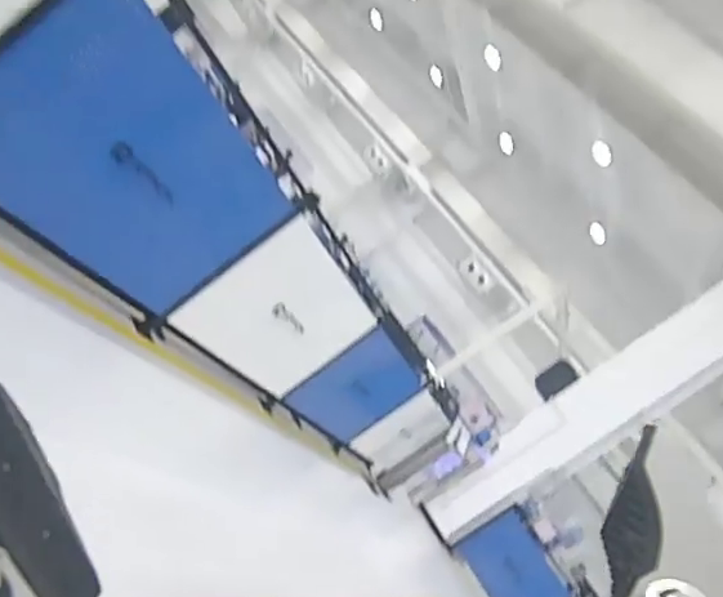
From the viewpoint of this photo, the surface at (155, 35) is 90.4 in away.
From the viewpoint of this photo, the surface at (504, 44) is 243.0 in away.
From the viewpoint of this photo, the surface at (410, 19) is 279.5 in away.
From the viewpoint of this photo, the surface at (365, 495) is 202.3 in away.
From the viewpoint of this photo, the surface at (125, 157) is 100.1 in away.
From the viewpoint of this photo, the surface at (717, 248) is 211.1 in away.
